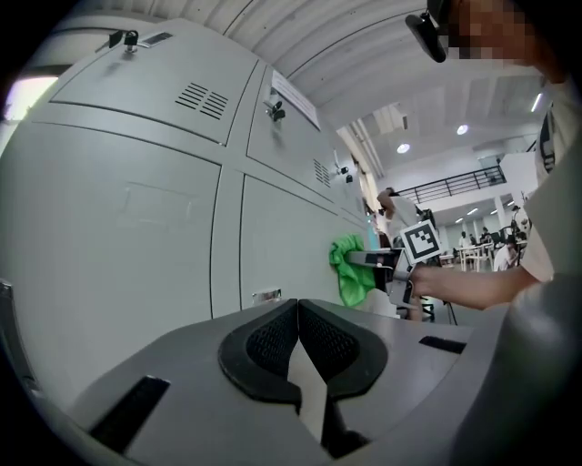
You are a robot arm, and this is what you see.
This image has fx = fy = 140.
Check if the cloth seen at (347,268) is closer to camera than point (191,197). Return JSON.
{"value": false}

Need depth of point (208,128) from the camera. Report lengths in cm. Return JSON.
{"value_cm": 13.3}

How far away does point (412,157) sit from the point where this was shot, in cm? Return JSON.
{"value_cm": 399.3}

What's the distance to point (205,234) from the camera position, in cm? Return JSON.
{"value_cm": 12.0}

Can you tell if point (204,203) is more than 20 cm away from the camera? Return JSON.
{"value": false}

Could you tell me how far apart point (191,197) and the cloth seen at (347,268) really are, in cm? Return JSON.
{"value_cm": 30.9}

